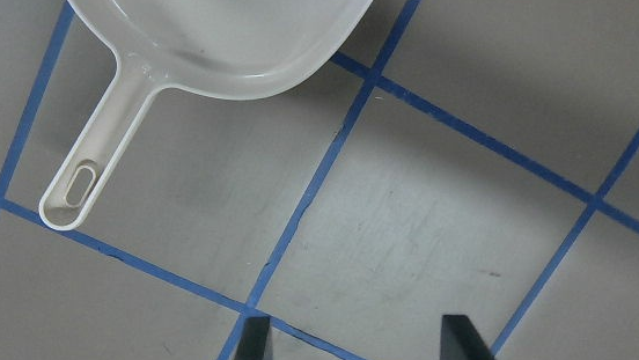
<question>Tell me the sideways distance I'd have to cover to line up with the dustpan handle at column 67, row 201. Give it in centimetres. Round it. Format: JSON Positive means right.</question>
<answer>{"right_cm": -20}</answer>
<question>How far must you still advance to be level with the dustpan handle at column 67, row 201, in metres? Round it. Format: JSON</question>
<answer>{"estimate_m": 0.23}</answer>
